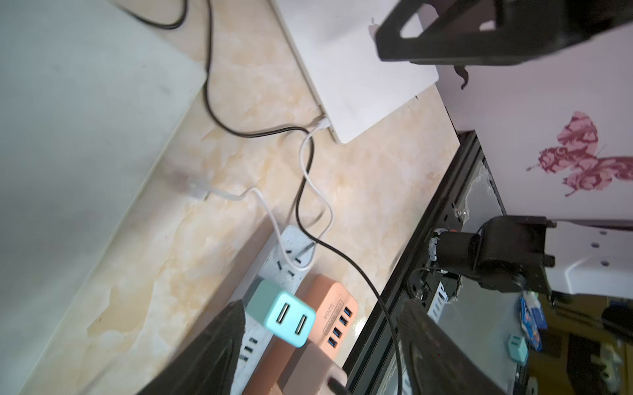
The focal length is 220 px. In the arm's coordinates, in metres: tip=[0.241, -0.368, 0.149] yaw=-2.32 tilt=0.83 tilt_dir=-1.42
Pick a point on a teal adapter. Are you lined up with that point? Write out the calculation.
Teal adapter: at (280, 317)
Spot straight below the gripper: (235, 268)
Error right in the image ≈ 0.013 m
Error up in the image ≈ -0.023 m
Image right, in the arm's axes = (cos(yaw), sin(yaw)) = (cos(-2.32), sin(-2.32)) = (-0.681, -0.732)
Image up, in the arm's axes = (-sin(yaw), cos(yaw)) = (0.732, -0.681)
Move = error right × image right + error up × image up = 0.013 × (-0.681, -0.732) + (-0.023) × (0.732, -0.681) = (-0.026, 0.006) m
Goal = tip + move = (0.241, -0.368) + (-0.026, 0.006) = (0.215, -0.362) m
Distance to move = √((-0.026)² + 0.006²) = 0.027 m
Lined up (within 0.02 m)? 0.027 ≥ 0.02, so no
